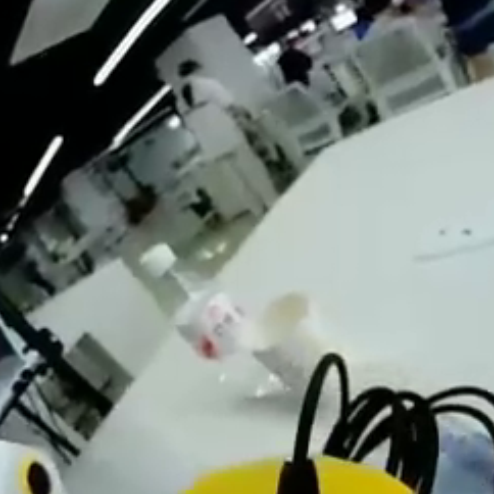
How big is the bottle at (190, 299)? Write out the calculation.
True size ~ 12.1 cm
Endpoints: (149, 251), (236, 352)
Size in pixels = sqrt((236 - 149)**2 + (352 - 251)**2) = 133 px
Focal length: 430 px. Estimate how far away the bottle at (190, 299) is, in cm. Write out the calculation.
Distance = focal length * true size / size in pixels = 430 * 12.1 / 133 = 39.1 cm
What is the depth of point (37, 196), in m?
4.815
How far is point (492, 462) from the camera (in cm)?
19.6
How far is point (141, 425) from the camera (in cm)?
52.3
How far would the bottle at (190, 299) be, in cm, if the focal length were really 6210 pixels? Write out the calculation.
Distance = focal length * true size / size in pixels = 6210 * 12.1 / 133 = 565.0 cm
